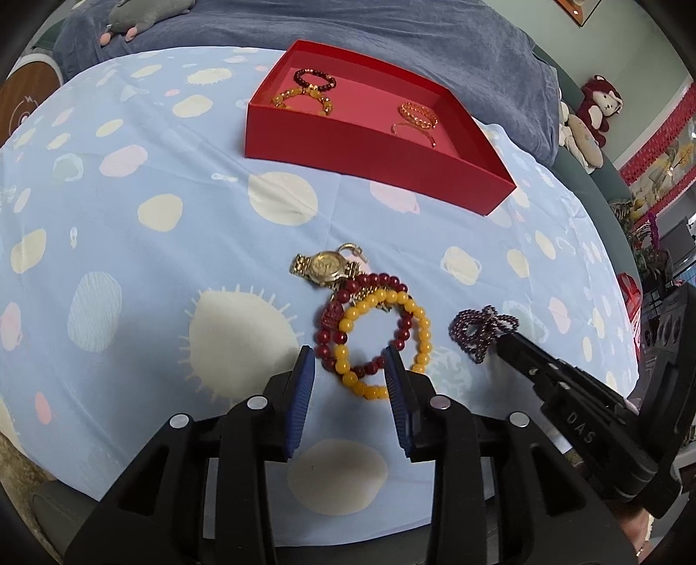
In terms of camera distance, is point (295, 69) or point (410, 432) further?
point (295, 69)

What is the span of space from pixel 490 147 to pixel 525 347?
219 millimetres

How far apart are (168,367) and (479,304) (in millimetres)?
210

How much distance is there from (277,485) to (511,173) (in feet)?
1.545

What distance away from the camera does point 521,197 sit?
319mm

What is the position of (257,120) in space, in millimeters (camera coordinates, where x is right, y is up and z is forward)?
(-63, 112, 153)

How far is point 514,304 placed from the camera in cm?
20.7

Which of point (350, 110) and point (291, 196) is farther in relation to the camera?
point (350, 110)

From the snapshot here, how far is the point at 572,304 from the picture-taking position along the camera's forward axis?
0.824ft

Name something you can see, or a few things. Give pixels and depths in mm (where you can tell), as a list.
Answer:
- yellow bracelet (424, 324)
- blue cloth (130, 243): 124 mm
- small metal ring (350, 248)
- red tray (370, 150): 182 mm
- dark bead ring (313, 79)
- gold watch (324, 266): 154 mm

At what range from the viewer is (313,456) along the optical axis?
11.1 centimetres

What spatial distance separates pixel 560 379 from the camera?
0.110 meters

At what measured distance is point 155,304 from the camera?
0.117 m

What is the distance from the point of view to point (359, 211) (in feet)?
0.628

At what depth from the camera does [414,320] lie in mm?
165

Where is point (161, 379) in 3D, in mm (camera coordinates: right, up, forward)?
(-93, -48, 103)

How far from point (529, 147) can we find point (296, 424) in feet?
4.320
